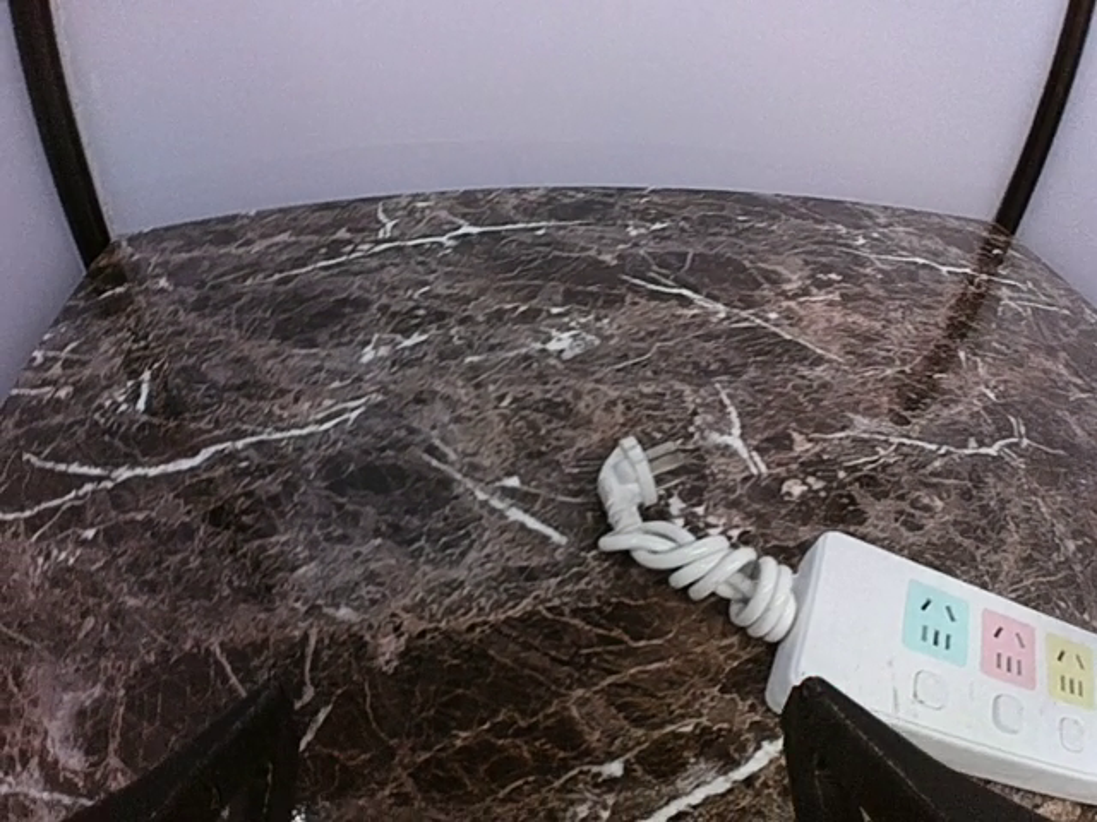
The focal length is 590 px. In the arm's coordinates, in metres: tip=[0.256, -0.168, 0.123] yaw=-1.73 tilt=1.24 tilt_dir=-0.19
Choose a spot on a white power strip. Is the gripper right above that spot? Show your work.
White power strip: pixel (981, 677)
Where the gripper would land: (521, 815)
Error right in the image ≈ 0.183 m
Error up in the image ≈ 0.022 m
Image right, in the arm's axes = (cos(yaw), sin(yaw)) = (cos(-1.73), sin(-1.73)) = (-0.159, -0.987)
Image up, in the arm's axes = (-sin(yaw), cos(yaw)) = (0.987, -0.159)
Move = error right × image right + error up × image up = 0.183 × (-0.159, -0.987) + 0.022 × (0.987, -0.159) = (-0.007, -0.184) m
New position = tip + move = (0.256, -0.168) + (-0.007, -0.184) = (0.249, -0.352) m
Distance to move = √((-0.007)² + (-0.184)²) = 0.184 m
Lined up (within 0.02 m)? 0.184 ≥ 0.02, so no
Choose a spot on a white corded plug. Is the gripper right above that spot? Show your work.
White corded plug: pixel (707, 565)
Where the gripper would land: (521, 815)
Error right in the image ≈ 0.069 m
Error up in the image ≈ 0.087 m
Image right, in the arm's axes = (cos(yaw), sin(yaw)) = (cos(-1.73), sin(-1.73)) = (-0.159, -0.987)
Image up, in the arm's axes = (-sin(yaw), cos(yaw)) = (0.987, -0.159)
Move = error right × image right + error up × image up = 0.069 × (-0.159, -0.987) + 0.087 × (0.987, -0.159) = (0.075, -0.082) m
New position = tip + move = (0.256, -0.168) + (0.075, -0.082) = (0.331, -0.250) m
Distance to move = √(0.075² + (-0.082)²) = 0.111 m
Lined up (within 0.02 m)? 0.111 ≥ 0.02, so no
